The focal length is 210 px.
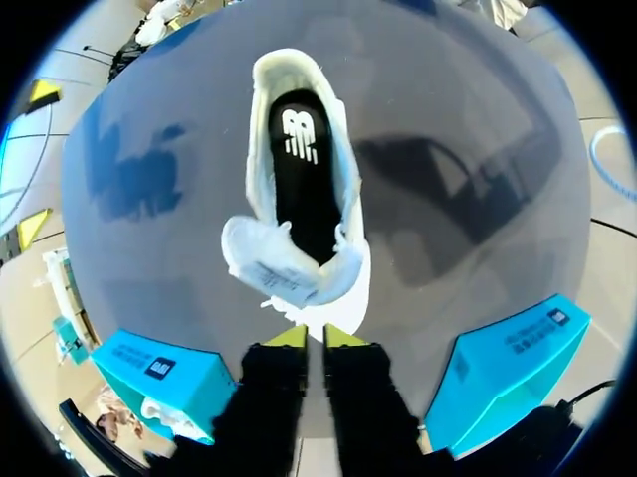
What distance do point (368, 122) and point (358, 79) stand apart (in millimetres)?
63

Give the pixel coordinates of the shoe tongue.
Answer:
[284, 273]

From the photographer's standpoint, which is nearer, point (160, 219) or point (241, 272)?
point (241, 272)

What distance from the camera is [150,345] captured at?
30.5 centimetres

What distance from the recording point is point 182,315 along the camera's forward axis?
0.29m

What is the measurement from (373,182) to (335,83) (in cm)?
13.4

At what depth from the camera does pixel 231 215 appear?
24.9 centimetres

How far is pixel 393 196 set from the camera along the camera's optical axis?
22.9 centimetres

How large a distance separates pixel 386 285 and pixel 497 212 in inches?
7.92

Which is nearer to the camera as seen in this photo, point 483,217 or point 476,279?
point 483,217

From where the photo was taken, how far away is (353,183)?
0.439ft

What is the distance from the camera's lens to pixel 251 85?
0.21 metres

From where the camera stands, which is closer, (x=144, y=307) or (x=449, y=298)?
(x=449, y=298)

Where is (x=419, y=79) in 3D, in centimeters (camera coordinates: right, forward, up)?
(13.5, 18.9, 21.4)

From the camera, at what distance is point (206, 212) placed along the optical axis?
25.0 cm

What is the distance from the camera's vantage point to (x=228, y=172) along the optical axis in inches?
9.30

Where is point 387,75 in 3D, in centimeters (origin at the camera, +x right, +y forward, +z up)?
(9.0, 19.2, 21.4)

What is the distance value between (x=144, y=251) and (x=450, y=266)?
0.48 meters
